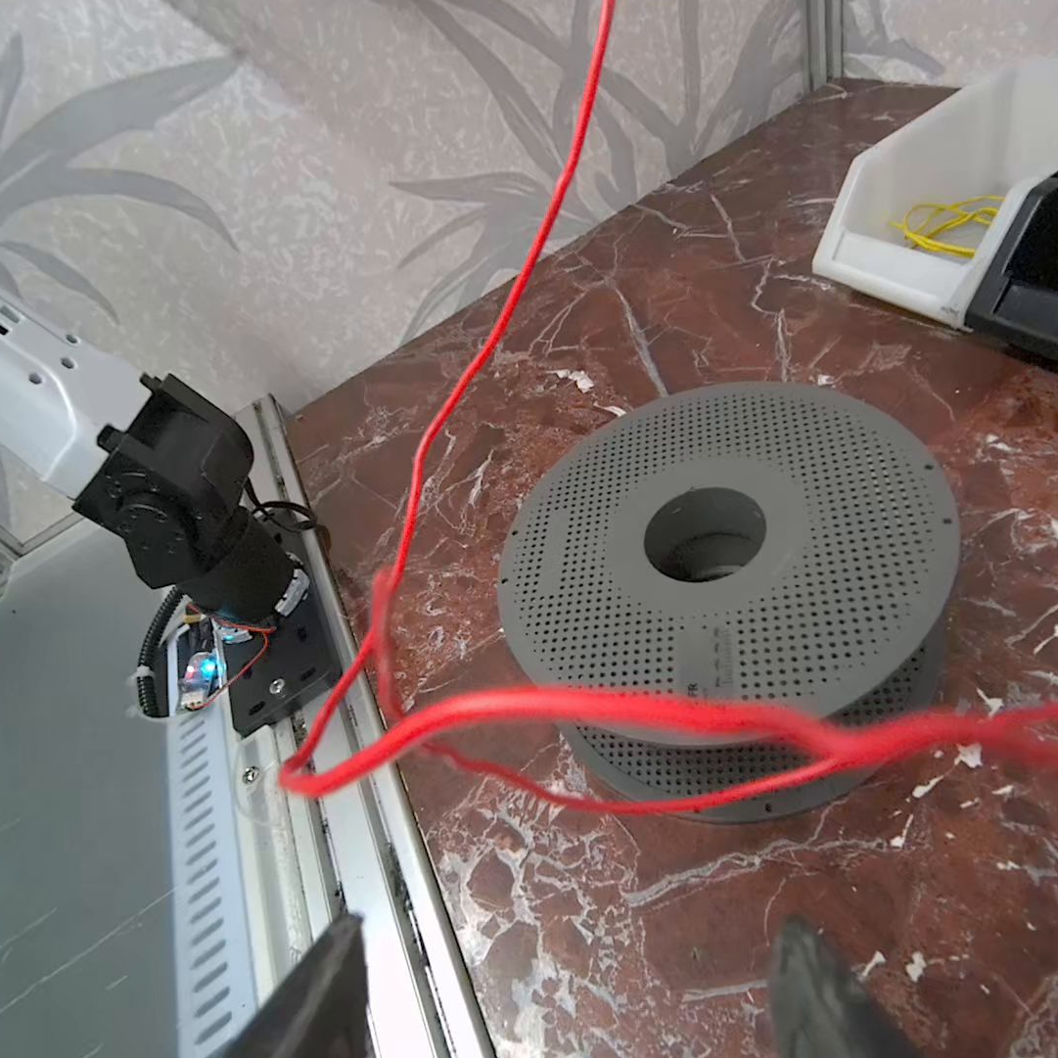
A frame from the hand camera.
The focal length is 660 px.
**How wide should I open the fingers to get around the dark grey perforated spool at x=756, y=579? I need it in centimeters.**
Best guess: 20cm.

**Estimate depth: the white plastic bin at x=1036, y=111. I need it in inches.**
18in, roughly.

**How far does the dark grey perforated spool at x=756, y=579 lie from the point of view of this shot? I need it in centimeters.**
It's roughly 27cm from the lens.

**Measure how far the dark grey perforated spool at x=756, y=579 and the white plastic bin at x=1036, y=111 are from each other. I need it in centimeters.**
My estimate is 43cm.

